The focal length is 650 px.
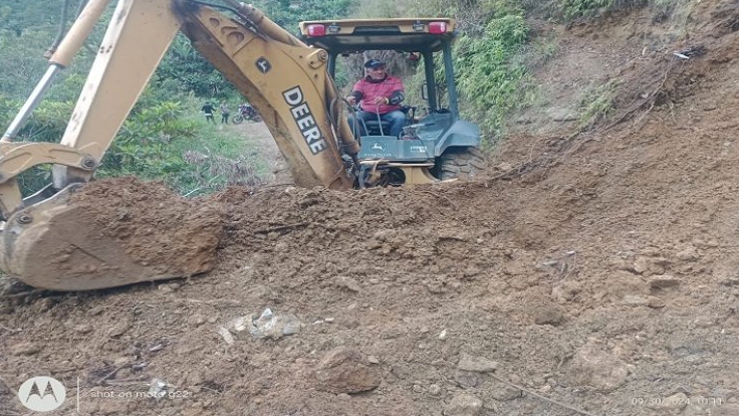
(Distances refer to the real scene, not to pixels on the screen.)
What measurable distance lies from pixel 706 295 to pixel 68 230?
3477 millimetres

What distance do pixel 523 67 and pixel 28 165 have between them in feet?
21.8

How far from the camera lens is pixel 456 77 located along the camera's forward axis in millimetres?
10033

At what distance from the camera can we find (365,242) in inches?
173

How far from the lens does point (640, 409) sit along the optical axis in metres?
2.75

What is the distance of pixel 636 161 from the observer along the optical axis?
522 cm

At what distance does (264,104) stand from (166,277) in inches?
63.0

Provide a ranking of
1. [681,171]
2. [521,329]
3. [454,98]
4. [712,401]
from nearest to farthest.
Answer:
[712,401] < [521,329] < [681,171] < [454,98]

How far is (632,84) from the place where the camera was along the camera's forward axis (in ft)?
20.6

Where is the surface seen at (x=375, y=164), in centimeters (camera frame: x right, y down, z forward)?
(5, -39, 586)

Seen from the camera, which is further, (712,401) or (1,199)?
(1,199)

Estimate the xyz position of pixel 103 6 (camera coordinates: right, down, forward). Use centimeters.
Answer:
(-162, -123, 398)

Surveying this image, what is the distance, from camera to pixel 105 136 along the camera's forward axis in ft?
12.7

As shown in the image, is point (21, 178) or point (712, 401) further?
point (21, 178)

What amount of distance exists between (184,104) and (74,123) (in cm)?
1022

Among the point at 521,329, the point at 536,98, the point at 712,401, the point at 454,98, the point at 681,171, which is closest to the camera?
the point at 712,401

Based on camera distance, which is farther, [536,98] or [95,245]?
[536,98]

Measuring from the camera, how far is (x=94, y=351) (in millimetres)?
3428

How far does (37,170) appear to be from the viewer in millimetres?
6699

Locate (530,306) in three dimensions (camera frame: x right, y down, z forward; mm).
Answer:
(901, 553, 3653)

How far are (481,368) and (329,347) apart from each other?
77 cm

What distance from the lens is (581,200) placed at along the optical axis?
17.0ft

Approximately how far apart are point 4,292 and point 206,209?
125 centimetres
